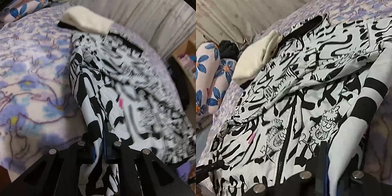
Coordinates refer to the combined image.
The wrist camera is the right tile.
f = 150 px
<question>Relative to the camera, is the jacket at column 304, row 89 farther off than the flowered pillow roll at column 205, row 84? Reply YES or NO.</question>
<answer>NO</answer>
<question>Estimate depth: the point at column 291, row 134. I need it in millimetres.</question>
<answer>290 millimetres</answer>
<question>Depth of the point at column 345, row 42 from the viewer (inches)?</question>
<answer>15.0 inches</answer>
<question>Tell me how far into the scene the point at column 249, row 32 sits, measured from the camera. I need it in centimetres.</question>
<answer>159.6 centimetres</answer>
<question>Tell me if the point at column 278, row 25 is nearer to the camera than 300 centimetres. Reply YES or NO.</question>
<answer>YES</answer>
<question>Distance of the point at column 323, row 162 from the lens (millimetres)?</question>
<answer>88 millimetres</answer>
